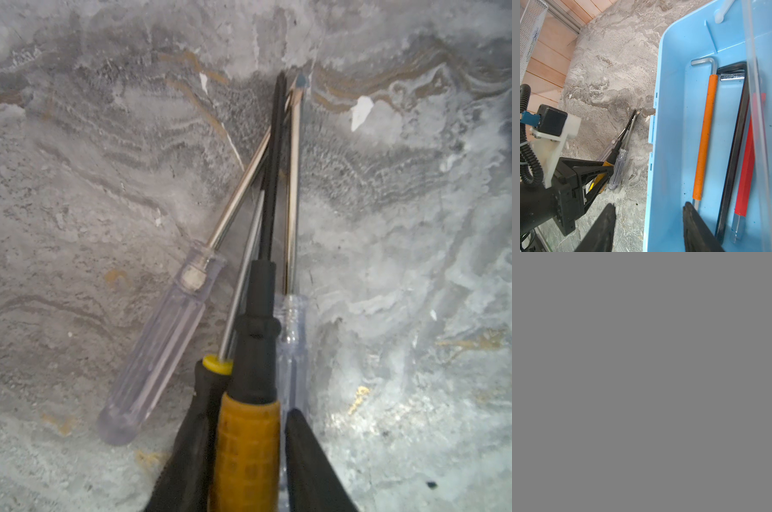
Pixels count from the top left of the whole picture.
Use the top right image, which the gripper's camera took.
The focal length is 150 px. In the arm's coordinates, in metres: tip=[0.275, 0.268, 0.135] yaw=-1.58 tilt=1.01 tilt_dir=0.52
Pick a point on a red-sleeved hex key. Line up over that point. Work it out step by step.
Red-sleeved hex key: pixel (745, 169)
Where the gripper would land: (702, 199)
Error right in the picture ≈ 0.051 m
Error up in the picture ≈ 0.030 m
Picture right, in the arm's axes = (cos(yaw), sin(yaw)) = (cos(-1.58), sin(-1.58)) = (-0.009, -1.000)
Picture up, in the arm's axes = (-sin(yaw), cos(yaw)) = (1.000, -0.009)
Move = error right × picture right + error up × picture up = 0.051 × (-0.009, -1.000) + 0.030 × (1.000, -0.009) = (0.030, -0.051) m
Target = tip + move = (0.275, 0.268) + (0.030, -0.051) = (0.305, 0.217) m
Length of the move = √(0.030² + (-0.051)²) = 0.059 m
Already lined up (within 0.02 m)? 0.059 ≥ 0.02, so no
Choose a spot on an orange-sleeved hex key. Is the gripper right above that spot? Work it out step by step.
Orange-sleeved hex key: pixel (704, 139)
Where the gripper would land: (702, 199)
Error right in the picture ≈ 0.013 m
Error up in the picture ≈ 0.067 m
Picture right, in the arm's axes = (cos(yaw), sin(yaw)) = (cos(-1.58), sin(-1.58)) = (-0.009, -1.000)
Picture up, in the arm's axes = (-sin(yaw), cos(yaw)) = (1.000, -0.009)
Move = error right × picture right + error up × picture up = 0.013 × (-0.009, -1.000) + 0.067 × (1.000, -0.009) = (0.067, -0.014) m
Target = tip + move = (0.275, 0.268) + (0.067, -0.014) = (0.342, 0.254) m
Length of the move = √(0.067² + (-0.014)²) = 0.068 m
Lined up (within 0.02 m)? 0.068 ≥ 0.02, so no
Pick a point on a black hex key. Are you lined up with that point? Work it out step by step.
Black hex key: pixel (734, 158)
Where the gripper would land: (702, 199)
Error right in the picture ≈ 0.043 m
Error up in the picture ≈ 0.041 m
Picture right, in the arm's axes = (cos(yaw), sin(yaw)) = (cos(-1.58), sin(-1.58)) = (-0.009, -1.000)
Picture up, in the arm's axes = (-sin(yaw), cos(yaw)) = (1.000, -0.009)
Move = error right × picture right + error up × picture up = 0.043 × (-0.009, -1.000) + 0.041 × (1.000, -0.009) = (0.041, -0.043) m
Target = tip + move = (0.275, 0.268) + (0.041, -0.043) = (0.316, 0.225) m
Length of the move = √(0.041² + (-0.043)²) = 0.059 m
Lined up (within 0.02 m)? 0.059 ≥ 0.02, so no
